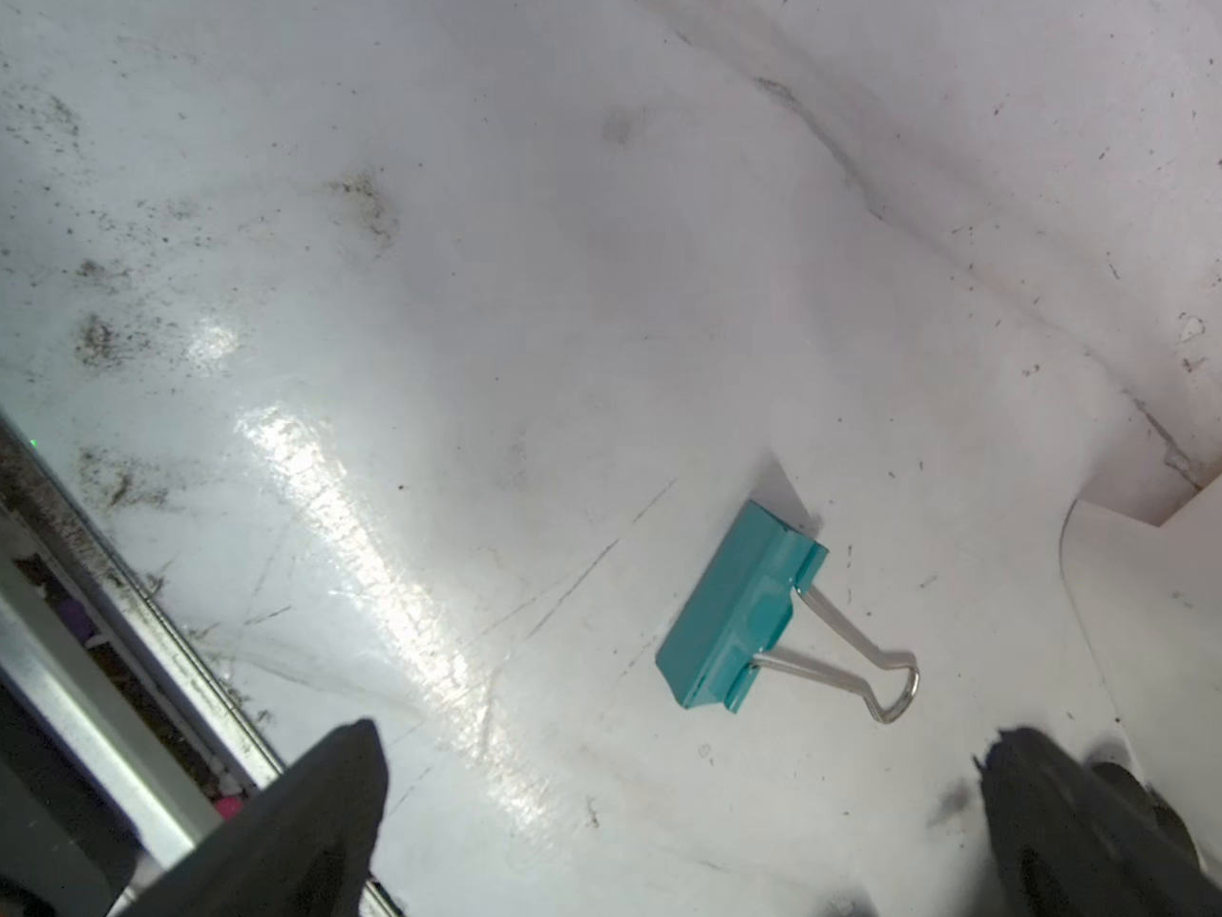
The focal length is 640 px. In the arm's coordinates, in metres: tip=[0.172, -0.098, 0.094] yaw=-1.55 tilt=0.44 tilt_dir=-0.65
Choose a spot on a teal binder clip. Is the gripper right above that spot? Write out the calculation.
Teal binder clip: pixel (719, 644)
Where the gripper would land: (611, 558)
Offset right in the picture ≈ 0.025 m
Offset up in the picture ≈ -0.019 m
Picture right, in the arm's axes = (cos(yaw), sin(yaw)) = (cos(-1.55), sin(-1.55)) = (0.021, -1.000)
Picture up, in the arm's axes = (-sin(yaw), cos(yaw)) = (1.000, 0.021)
Move = offset right · picture right + offset up · picture up = 0.025 · (0.021, -1.000) + (-0.019) · (1.000, 0.021) = (-0.018, -0.025) m
New position = tip + move = (0.172, -0.098) + (-0.018, -0.025) = (0.154, -0.123) m
Length of the move = √((-0.018)² + (-0.025)²) = 0.031 m
Lined up (within 0.02 m)? 0.031 ≥ 0.02, so no
